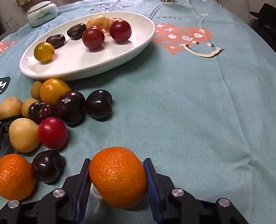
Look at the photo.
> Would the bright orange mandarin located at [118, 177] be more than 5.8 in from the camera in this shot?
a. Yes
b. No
b.
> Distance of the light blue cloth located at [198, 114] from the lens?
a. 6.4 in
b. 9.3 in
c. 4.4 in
a.
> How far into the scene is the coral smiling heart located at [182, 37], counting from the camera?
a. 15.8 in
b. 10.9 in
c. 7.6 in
b.
